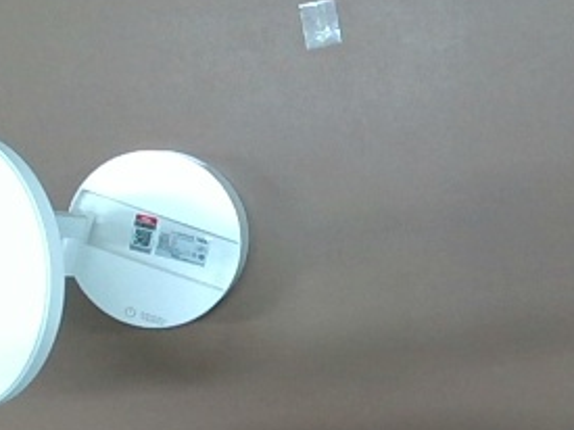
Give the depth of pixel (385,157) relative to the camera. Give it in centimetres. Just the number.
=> 55
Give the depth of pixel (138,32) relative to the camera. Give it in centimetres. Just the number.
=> 56
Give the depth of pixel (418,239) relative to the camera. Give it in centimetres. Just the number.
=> 55
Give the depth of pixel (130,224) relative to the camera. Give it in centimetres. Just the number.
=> 54
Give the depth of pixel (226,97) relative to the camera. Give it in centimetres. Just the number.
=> 56
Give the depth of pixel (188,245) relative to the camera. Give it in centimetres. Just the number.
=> 54
